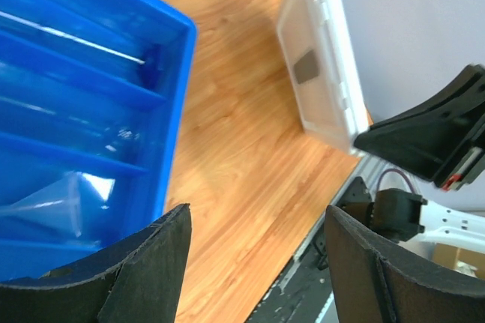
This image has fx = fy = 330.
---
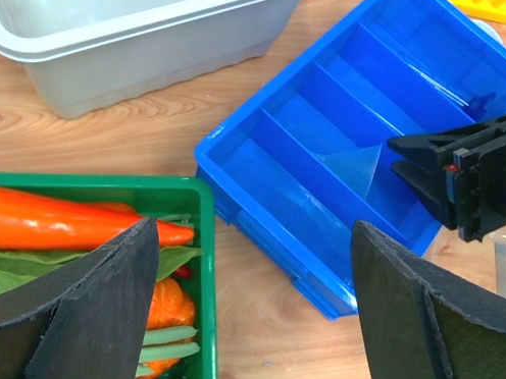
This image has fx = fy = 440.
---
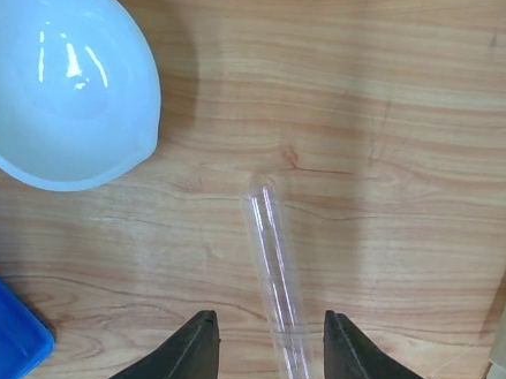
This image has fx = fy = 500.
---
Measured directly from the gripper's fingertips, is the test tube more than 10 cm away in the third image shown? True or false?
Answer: False
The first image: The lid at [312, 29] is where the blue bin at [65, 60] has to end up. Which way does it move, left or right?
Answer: Right
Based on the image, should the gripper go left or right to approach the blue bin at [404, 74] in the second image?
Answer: Right
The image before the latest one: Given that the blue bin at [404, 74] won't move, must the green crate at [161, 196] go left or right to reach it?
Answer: Right
